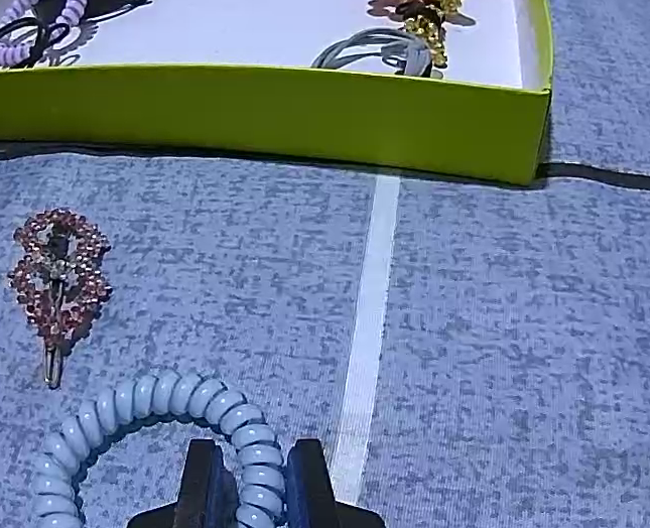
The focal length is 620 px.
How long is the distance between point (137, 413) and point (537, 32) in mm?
174

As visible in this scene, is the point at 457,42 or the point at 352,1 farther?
the point at 352,1

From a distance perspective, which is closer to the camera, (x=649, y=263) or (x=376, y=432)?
(x=376, y=432)

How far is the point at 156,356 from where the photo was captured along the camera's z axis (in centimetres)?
14.4

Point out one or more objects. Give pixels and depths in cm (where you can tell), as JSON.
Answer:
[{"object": "green tray", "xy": [212, 113], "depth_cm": 18.0}, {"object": "light-blue coil tie", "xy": [143, 435]}, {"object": "pink rhinestone clip", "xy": [61, 274], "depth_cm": 15.8}]

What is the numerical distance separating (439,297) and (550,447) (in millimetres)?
47

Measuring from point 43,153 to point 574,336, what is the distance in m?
0.178

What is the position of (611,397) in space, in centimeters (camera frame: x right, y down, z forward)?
(6.7, 2.9, 13.0)

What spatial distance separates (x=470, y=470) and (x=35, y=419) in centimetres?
10.0

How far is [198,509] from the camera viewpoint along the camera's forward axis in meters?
0.087

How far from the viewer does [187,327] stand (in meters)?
0.149

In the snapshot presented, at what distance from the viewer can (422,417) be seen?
0.131 m

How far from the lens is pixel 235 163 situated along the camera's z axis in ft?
0.619

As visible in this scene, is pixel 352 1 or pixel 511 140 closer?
pixel 511 140

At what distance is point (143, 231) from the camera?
6.82 inches

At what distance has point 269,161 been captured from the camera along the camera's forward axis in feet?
0.618

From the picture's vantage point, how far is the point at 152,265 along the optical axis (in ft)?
0.536

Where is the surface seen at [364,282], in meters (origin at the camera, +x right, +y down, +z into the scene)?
(0.010, 0.005, 0.156)
